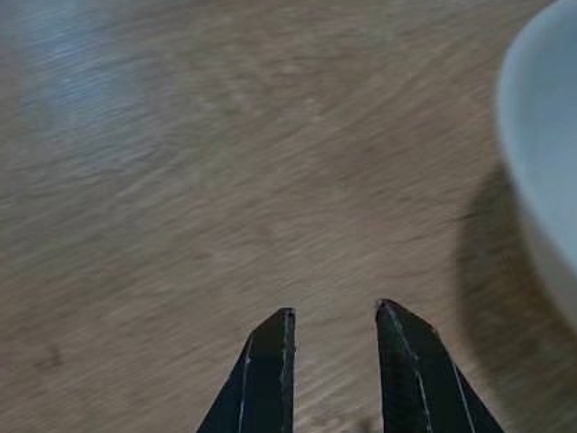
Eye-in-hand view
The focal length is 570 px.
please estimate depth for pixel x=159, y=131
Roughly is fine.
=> 20cm
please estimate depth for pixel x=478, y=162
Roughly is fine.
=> 19cm
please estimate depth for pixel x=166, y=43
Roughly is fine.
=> 24cm
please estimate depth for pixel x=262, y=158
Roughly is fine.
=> 19cm
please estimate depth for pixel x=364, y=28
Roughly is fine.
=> 24cm
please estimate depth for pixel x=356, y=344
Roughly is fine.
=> 15cm
